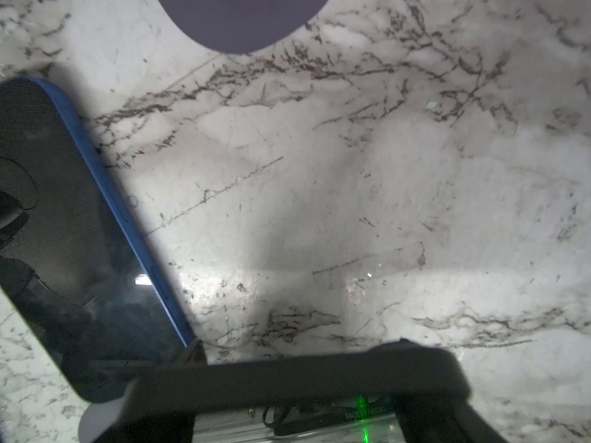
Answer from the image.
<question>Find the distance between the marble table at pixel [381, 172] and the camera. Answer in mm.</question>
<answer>118 millimeters</answer>
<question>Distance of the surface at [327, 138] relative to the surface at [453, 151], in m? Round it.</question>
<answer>0.06 meters</answer>
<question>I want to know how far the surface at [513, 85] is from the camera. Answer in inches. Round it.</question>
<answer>4 inches</answer>
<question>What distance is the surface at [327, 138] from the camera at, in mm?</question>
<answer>115 millimeters</answer>
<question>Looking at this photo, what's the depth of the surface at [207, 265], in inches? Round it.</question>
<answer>5 inches</answer>
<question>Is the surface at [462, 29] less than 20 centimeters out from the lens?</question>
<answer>yes</answer>
